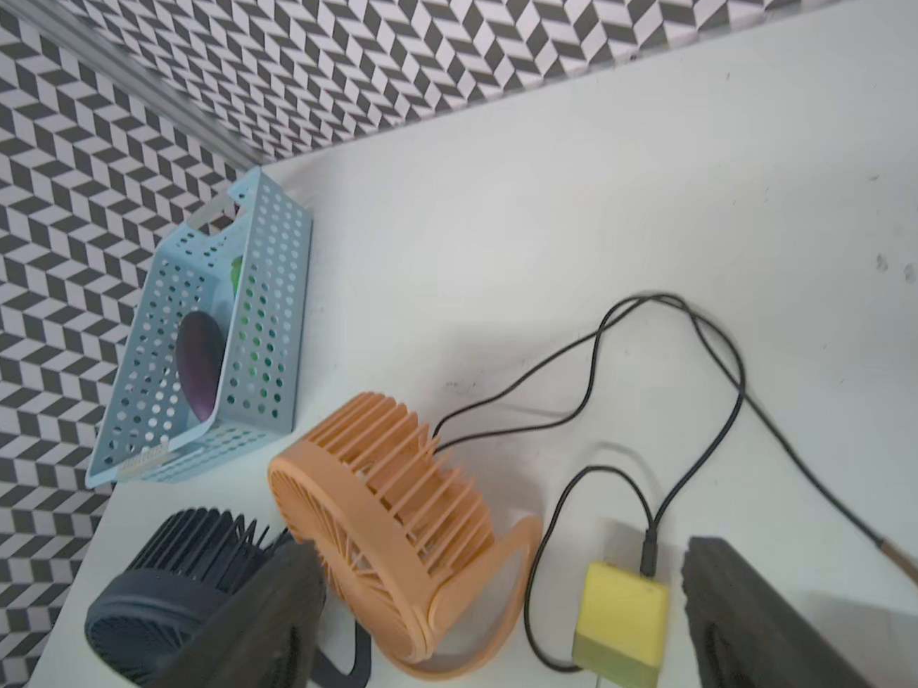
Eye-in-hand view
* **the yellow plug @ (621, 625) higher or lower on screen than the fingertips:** Lower
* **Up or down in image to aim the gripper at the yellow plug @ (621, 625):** Down
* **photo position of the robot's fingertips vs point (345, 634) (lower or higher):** Higher
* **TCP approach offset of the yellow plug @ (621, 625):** 7.2cm
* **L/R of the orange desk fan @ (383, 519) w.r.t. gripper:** Left
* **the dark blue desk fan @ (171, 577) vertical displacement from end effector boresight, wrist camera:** Down by 16.9cm
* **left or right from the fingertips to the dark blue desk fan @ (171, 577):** Left
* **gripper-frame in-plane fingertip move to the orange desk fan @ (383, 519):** Left by 4.2cm and down by 10.1cm
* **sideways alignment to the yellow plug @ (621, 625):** Right by 6.9cm
